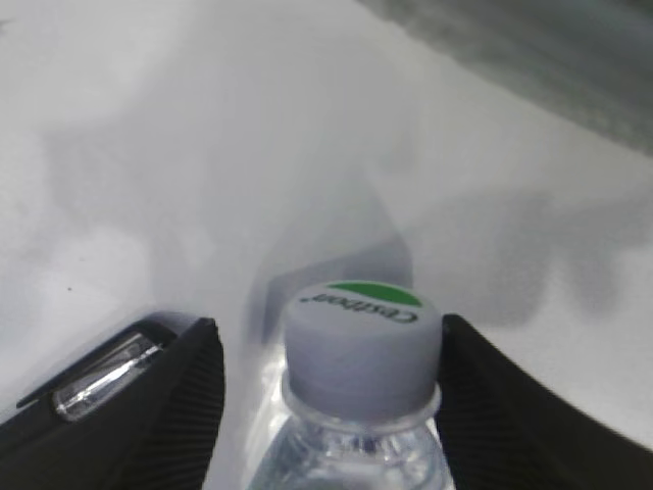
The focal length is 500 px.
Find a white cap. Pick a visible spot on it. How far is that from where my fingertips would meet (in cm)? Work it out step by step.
Where the fingertips would meet: at (324, 330), depth ≈ 12.1 cm
White cap: at (363, 339), depth ≈ 9.4 cm
Forward = object depth - fingertip depth = 9.4 - 12.1 = -2.7 cm
Right of the fingertips ≈ 0.8 cm
Down from the fingertips ≈ -0.4 cm
Total distance = sqrt(forward^2 + right^2 + down^2) = sqrt((-2.7)^2 + 0.8^2 + (-0.4)^2) = 2.8 cm
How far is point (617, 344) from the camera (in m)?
0.133
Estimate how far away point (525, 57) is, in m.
0.113
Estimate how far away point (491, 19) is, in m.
0.113
